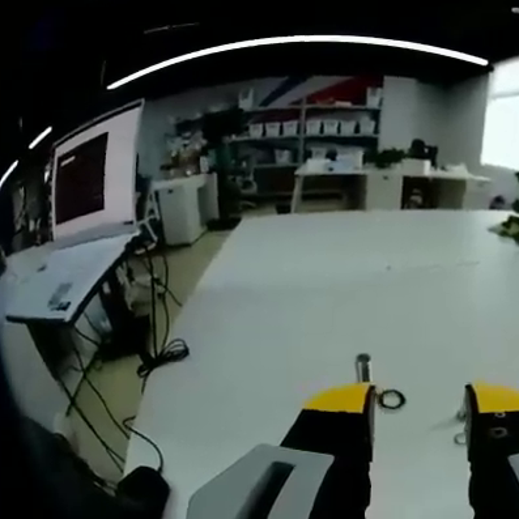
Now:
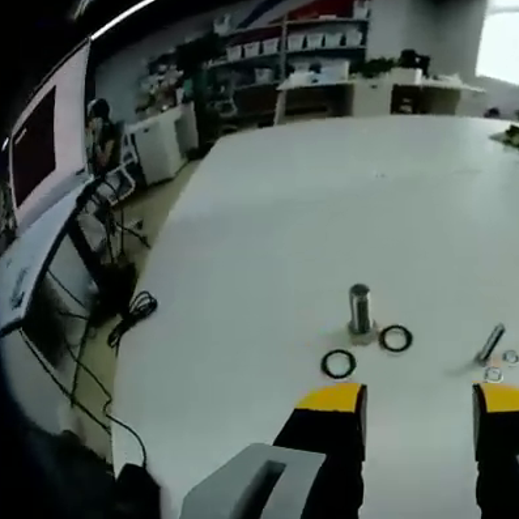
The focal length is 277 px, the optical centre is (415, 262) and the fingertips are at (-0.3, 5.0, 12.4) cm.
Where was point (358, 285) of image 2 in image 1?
[363, 354]
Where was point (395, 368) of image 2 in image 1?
[391, 422]
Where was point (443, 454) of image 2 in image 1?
[435, 494]
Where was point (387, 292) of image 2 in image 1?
[388, 361]
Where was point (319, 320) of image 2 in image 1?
[330, 381]
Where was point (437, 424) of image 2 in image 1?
[429, 472]
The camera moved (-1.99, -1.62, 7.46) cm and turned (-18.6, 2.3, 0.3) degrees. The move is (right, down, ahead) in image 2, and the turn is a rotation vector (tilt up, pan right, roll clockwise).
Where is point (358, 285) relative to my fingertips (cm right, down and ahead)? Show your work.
Same point in image 1: (363, 354)
Lens distortion: too large to triangulate
Estimated depth ≈ 24.3 cm
Right of the camera = (x − centre x) × depth / focal length = (358 − 415) × 24.3 / 277 = -5.0 cm
Down from the camera = (y − centre y) × depth / focal length = (285 − 262) × 24.3 / 277 = 2.0 cm
From the fingertips = (right, down, depth) − fingertips = (-5.0, 2.0, 24.3) − (-0.3, 5.0, 12.4) = (-4.7, -3.0, 11.9) cm
Between the fingers? no
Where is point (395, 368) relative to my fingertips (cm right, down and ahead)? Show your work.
Same point in image 1: (391, 422)
Lens distortion: too large to triangulate
Estimated depth ≈ 25.7 cm
Right of the camera ≈ -2.0 cm
Down from the camera ≈ 10.4 cm
From the fingertips = (right, down, depth) − fingertips = (-2.0, 10.4, 25.7) − (-0.3, 5.0, 12.4) = (-1.7, 5.4, 13.3) cm
Between the fingers? no
